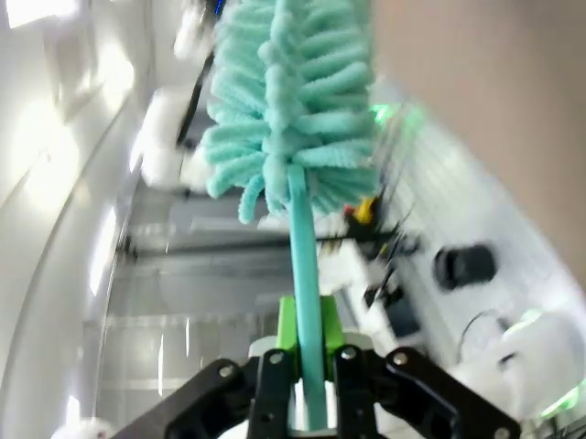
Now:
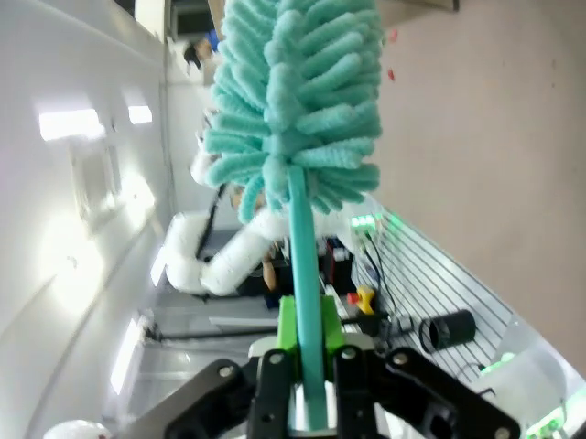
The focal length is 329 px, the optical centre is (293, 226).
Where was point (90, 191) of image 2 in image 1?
[64, 75]
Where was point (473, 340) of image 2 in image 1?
[494, 280]
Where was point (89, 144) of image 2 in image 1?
[62, 25]
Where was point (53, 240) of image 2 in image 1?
[25, 133]
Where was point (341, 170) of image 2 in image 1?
moved
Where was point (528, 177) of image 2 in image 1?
out of view
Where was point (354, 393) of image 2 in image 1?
on the gripper
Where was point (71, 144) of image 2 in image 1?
[43, 27]
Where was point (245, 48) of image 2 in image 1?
moved
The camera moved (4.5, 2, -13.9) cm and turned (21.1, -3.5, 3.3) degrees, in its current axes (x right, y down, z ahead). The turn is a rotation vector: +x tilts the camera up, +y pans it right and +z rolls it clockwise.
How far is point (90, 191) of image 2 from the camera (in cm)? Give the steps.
In image 1: (64, 75)
Lens distortion: too large to triangulate
Estimated depth ≈ 268.0 cm
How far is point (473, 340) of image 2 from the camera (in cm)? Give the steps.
In image 1: (494, 280)
Lens distortion: too large to triangulate
Estimated depth ≈ 58.8 cm
